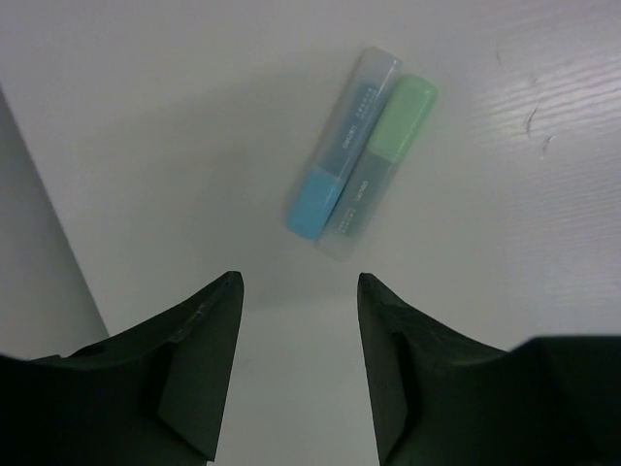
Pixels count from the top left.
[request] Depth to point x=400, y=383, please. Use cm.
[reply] 7.6
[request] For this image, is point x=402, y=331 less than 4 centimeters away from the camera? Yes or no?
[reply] No
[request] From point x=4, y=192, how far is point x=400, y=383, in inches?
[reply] 16.4
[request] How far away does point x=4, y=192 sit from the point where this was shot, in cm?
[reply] 34.9
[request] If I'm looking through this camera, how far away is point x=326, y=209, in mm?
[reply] 236
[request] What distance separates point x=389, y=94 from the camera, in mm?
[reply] 212
